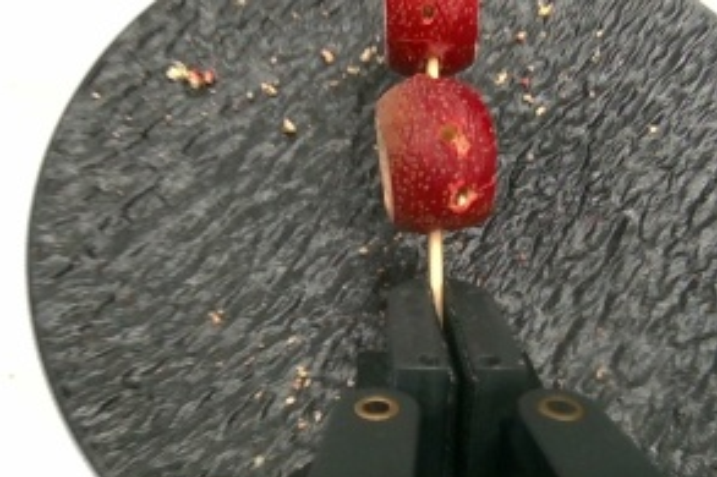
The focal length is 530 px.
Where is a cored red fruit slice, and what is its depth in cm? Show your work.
Position in the image: (434, 128)
Endpoints: (436, 79), (436, 228)
Size in the image = 228 - 79 = 149 px
True size ~ 2.7 cm
Depth = focal length * true size / size in the image = 530 * 2.7 / 149 = 9.6 cm
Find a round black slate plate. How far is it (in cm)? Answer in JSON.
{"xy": [666, 250], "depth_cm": 14.4}
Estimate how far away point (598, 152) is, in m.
0.157
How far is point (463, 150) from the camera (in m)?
0.090
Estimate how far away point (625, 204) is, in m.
0.150
